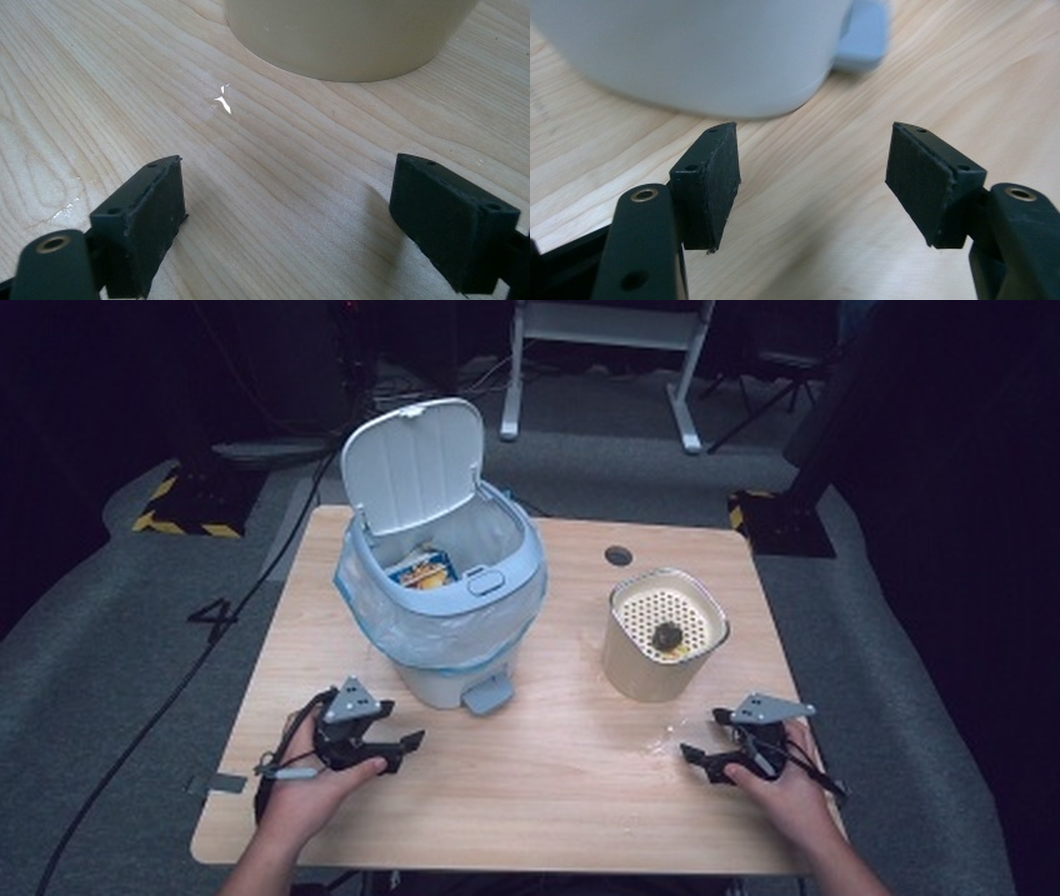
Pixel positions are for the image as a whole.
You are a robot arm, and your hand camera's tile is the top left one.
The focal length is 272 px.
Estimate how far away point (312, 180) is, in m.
0.11
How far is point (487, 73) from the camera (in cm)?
13.7
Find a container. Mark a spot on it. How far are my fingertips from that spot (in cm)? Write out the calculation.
Where the fingertips would meet: pixel (285, 170), depth ≈ 11.2 cm
Container: pixel (350, 33), depth ≈ 10.8 cm
Ahead = object depth - fingertip depth = 10.8 - 11.2 = -0.4 cm
Right of the fingertips ≈ 2.6 cm
Down from the fingertips ≈ -5.5 cm
Straight-line distance = sqrt(ahead^2 + right^2 + down^2) = sqrt((-0.4)^2 + 2.6^2 + (-5.5)^2) = 6.1 cm
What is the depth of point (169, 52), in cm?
14.3
